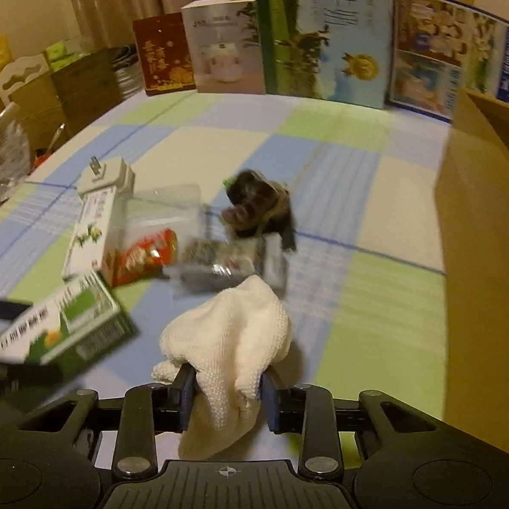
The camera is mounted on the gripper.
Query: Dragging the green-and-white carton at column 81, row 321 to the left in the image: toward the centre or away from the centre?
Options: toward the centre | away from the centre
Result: away from the centre
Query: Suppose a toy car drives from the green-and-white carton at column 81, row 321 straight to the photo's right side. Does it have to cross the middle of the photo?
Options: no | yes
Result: yes
